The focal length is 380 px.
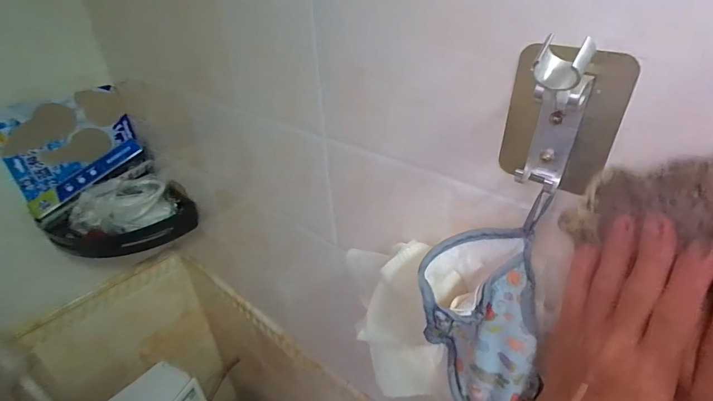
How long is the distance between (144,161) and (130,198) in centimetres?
8.5

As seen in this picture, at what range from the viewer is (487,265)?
31.2cm

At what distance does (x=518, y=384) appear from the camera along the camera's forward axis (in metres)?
0.293

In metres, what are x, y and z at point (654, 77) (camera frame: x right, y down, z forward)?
(0.164, -0.068, 0.212)

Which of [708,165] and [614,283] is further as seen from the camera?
[614,283]

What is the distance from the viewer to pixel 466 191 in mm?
324

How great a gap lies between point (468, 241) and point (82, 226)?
27.07 inches

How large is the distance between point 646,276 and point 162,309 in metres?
1.013

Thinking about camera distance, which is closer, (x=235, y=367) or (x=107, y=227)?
(x=107, y=227)

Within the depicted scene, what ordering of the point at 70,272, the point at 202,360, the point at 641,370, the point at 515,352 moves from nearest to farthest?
the point at 641,370 → the point at 515,352 → the point at 70,272 → the point at 202,360

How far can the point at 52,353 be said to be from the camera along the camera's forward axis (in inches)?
32.22

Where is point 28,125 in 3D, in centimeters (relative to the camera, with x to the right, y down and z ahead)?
(-48.4, -11.0, 56.6)

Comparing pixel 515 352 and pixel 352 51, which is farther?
pixel 352 51

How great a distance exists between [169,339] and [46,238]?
465mm

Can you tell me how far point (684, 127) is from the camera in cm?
21.2

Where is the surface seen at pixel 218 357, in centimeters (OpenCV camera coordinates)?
(-38.7, 44.0, 108.1)

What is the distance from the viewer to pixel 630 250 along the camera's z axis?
0.240 metres

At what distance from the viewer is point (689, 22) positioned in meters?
0.196

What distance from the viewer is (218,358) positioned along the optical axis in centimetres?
108.2

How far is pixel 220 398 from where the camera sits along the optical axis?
1110 millimetres

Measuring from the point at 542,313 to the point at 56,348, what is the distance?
0.968 meters

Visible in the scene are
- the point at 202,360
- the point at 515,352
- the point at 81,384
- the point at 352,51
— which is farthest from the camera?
the point at 202,360

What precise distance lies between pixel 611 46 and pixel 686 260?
0.128 m
